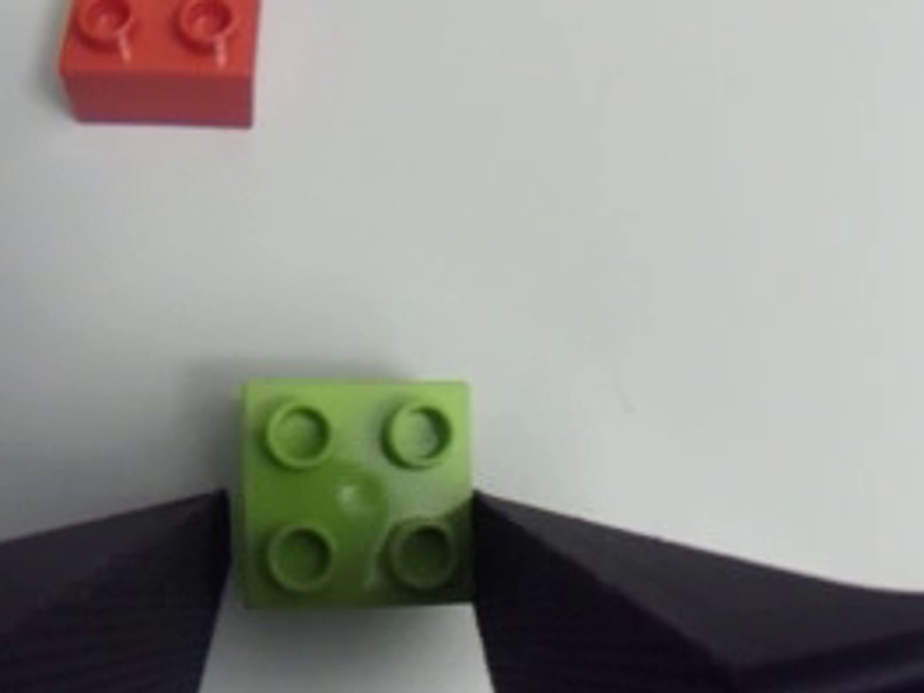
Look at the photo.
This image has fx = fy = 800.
Would sliding the single red brick at <166, 12> leftward in the image start closing the horizontal gap to the green brick at <358, 491>?
no
If the single red brick at <166, 12> is towed to the right on screen, is it being pulled toward the green brick at <358, 491>?
yes
